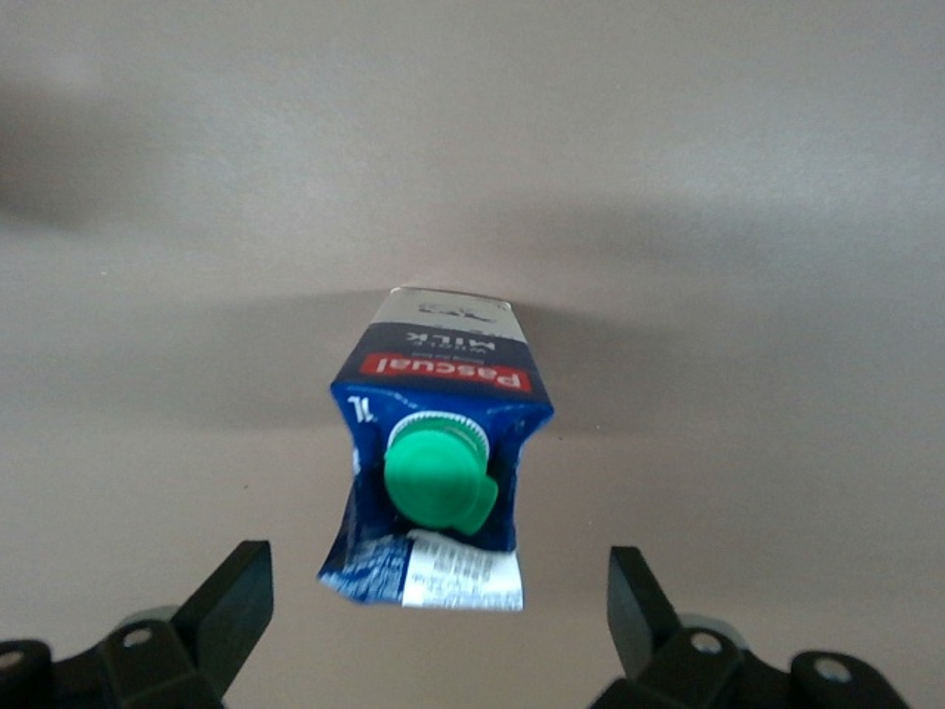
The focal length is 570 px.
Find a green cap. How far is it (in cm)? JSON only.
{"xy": [437, 483], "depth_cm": 16.8}
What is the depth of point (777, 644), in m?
0.440
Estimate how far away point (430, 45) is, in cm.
31.7
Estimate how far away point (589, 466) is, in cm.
39.2
